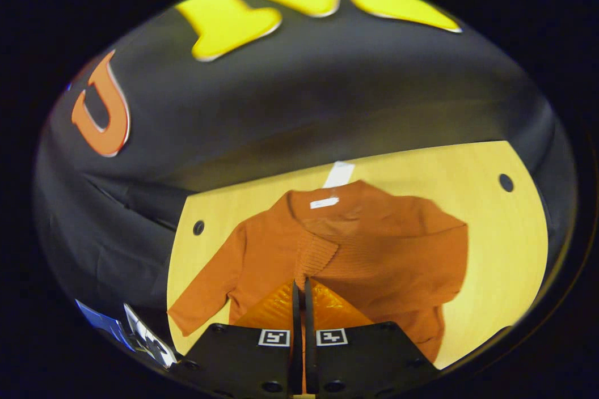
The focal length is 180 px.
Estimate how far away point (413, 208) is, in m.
0.290
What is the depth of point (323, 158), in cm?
41.6
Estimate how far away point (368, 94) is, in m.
0.214
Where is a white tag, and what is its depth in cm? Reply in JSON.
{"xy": [324, 203], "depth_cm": 38.4}
